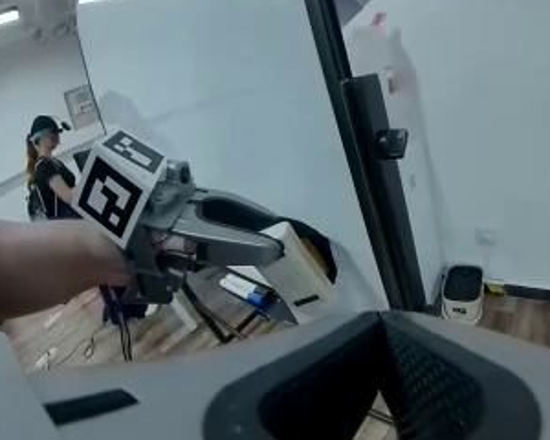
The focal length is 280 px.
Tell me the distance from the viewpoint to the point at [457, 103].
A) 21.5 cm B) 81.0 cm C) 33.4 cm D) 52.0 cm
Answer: B
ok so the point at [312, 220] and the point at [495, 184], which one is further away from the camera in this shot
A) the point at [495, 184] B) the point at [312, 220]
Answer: A
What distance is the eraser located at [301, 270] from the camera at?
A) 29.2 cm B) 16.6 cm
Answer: A
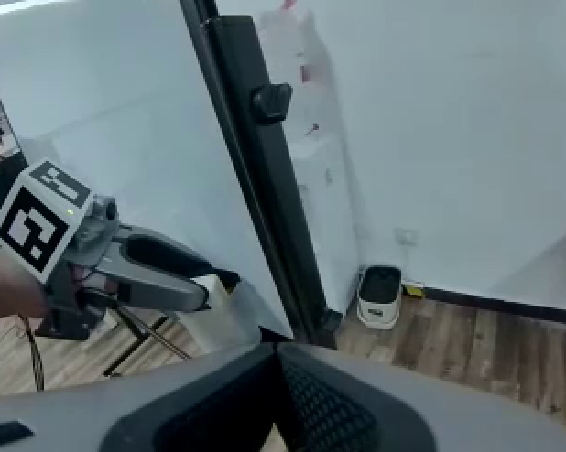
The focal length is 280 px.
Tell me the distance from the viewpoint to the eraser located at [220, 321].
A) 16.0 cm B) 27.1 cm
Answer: B
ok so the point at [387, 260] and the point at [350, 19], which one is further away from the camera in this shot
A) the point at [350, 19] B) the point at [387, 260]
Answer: B
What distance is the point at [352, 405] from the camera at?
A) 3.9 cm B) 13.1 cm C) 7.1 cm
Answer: C
